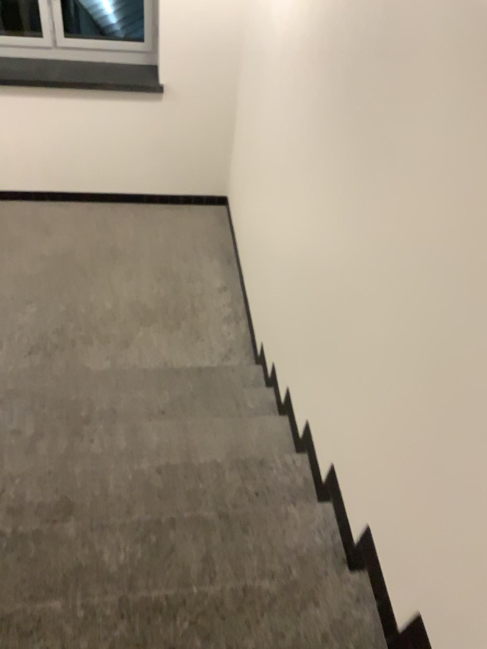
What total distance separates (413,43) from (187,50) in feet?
9.27

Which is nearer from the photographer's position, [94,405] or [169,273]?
[94,405]

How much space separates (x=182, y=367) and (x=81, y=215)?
1.87 m

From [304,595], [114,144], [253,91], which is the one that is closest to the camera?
[304,595]

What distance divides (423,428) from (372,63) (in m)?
1.04

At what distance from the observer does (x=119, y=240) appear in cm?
418

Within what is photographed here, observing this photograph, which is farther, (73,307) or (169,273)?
(169,273)

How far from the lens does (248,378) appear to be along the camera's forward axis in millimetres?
3094

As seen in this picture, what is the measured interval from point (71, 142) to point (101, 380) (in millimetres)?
2122

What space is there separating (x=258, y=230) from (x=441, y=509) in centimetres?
233

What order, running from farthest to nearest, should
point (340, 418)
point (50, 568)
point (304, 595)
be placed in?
point (340, 418) > point (50, 568) > point (304, 595)

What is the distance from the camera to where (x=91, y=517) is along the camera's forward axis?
1.90 meters

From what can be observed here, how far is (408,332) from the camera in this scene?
4.55 feet

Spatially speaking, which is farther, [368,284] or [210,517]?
[210,517]

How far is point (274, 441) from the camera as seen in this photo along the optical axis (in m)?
2.47

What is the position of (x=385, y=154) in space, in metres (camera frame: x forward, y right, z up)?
(1.51, 0.39, 0.45)

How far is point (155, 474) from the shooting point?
2180 mm

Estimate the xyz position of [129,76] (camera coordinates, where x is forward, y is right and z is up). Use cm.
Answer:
(398, -83, 176)

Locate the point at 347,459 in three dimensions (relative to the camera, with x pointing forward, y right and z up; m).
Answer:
(1.86, 0.36, -0.48)

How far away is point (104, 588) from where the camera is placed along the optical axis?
5.42ft

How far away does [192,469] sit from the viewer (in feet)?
7.30

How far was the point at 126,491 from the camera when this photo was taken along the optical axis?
6.75 feet

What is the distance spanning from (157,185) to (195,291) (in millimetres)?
1146
